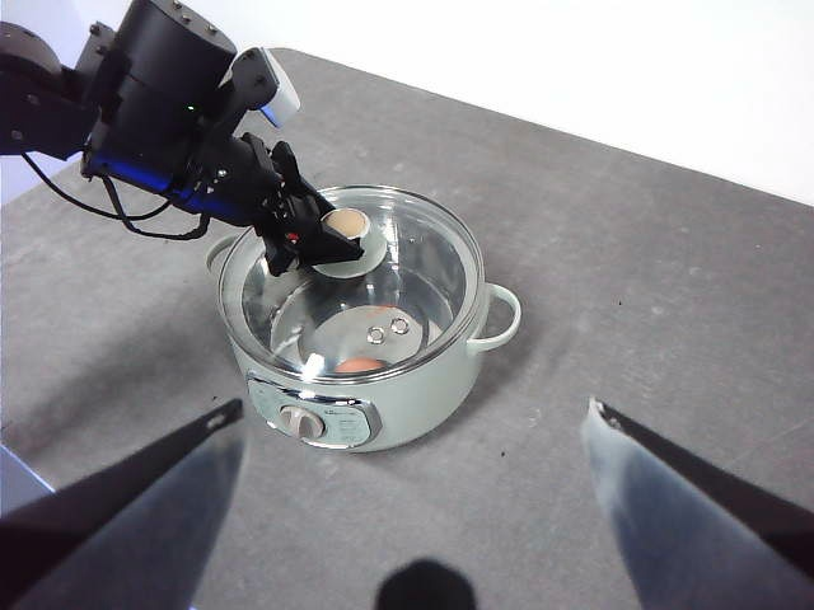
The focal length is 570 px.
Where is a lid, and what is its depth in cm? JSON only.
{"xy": [314, 327], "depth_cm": 62.1}
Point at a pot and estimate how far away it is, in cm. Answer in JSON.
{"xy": [346, 386], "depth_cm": 44.6}
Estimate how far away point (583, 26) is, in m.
0.775
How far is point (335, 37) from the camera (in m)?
1.022
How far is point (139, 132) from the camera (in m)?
0.368
